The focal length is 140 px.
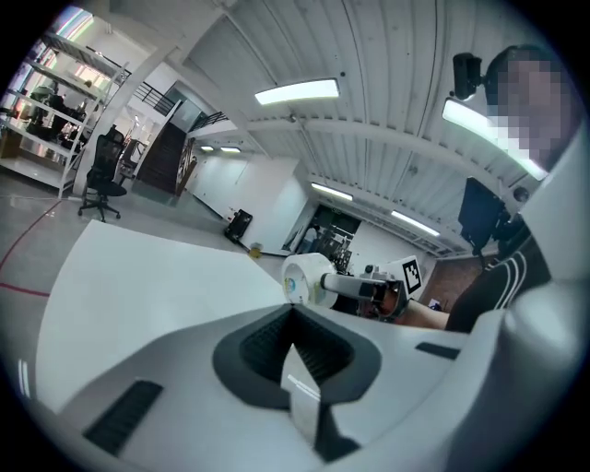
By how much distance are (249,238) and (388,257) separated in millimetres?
4565

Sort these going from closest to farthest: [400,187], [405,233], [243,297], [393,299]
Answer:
[393,299] → [243,297] → [400,187] → [405,233]

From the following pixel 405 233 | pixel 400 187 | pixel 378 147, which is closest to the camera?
pixel 378 147

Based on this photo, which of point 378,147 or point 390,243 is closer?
point 378,147

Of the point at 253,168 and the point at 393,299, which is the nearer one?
the point at 393,299

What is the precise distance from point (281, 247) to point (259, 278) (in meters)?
4.492

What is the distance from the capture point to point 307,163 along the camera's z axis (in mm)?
3971

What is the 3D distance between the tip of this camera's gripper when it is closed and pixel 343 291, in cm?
9.5

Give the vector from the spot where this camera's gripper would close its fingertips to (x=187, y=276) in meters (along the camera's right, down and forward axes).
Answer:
(-0.402, 0.096, 0.313)

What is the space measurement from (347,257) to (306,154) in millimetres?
3071

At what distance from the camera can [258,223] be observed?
12.928 ft

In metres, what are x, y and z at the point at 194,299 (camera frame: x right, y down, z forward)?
(-0.311, 0.196, 0.350)

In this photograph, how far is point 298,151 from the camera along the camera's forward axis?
11.674ft

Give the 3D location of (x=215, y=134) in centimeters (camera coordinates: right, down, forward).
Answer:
(-277.8, -352.3, 379.3)

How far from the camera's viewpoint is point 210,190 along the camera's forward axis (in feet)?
16.405

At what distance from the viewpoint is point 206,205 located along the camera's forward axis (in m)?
4.911

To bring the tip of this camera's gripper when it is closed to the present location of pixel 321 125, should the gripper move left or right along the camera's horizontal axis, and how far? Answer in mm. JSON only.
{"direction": "right", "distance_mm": 446}

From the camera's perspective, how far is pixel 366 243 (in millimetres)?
4492

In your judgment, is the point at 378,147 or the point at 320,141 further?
the point at 320,141

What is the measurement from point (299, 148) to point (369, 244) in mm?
3772

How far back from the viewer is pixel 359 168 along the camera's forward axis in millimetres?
2952

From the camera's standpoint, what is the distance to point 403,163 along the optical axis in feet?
6.625

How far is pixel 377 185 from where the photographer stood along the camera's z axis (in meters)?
3.142

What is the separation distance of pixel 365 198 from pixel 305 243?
2.615m

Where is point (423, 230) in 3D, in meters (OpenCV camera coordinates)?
(3.966, -0.140, 3.403)

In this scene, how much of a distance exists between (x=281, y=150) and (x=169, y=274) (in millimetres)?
4421

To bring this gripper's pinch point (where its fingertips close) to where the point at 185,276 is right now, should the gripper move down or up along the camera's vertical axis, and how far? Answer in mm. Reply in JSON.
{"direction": "down", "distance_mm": 94}
